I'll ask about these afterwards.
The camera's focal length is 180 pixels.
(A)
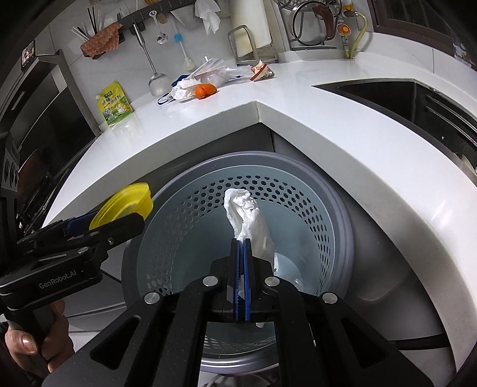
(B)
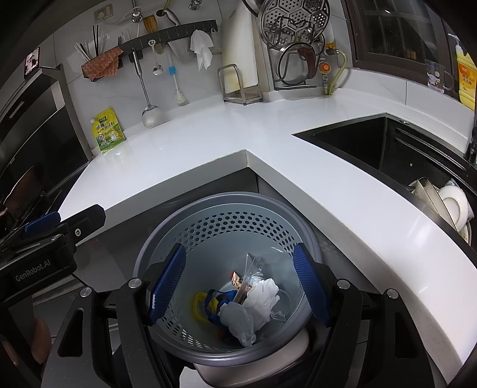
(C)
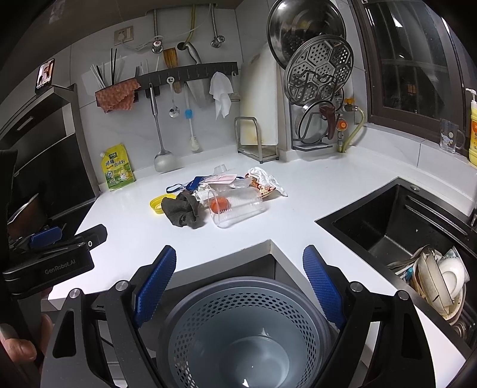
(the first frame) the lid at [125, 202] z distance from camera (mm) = 170
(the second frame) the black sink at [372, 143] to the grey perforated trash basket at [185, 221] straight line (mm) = 524
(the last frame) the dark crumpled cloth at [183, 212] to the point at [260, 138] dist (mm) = 394
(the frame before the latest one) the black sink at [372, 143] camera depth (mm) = 401
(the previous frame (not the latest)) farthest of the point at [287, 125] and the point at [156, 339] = point at [287, 125]
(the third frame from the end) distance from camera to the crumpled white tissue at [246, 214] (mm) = 138
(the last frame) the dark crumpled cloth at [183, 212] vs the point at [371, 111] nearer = dark crumpled cloth at [183, 212]
